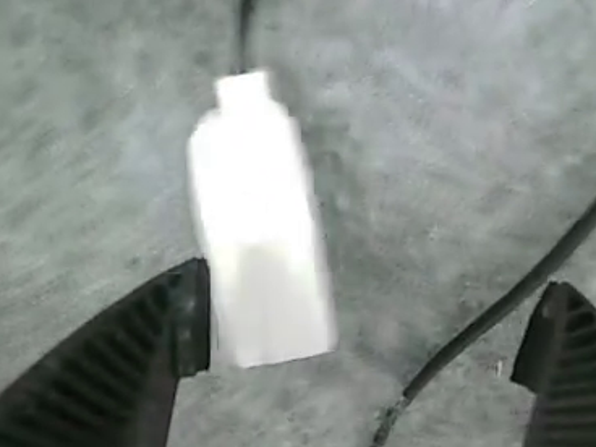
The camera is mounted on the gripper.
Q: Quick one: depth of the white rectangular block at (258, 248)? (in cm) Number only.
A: 14.5
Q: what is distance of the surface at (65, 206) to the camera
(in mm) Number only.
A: 161
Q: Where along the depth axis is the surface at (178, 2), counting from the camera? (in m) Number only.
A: 0.151
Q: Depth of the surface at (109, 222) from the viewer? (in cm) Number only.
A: 16.5
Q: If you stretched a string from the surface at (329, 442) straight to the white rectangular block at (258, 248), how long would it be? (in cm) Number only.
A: 7.5
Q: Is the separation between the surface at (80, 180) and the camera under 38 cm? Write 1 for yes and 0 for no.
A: 1
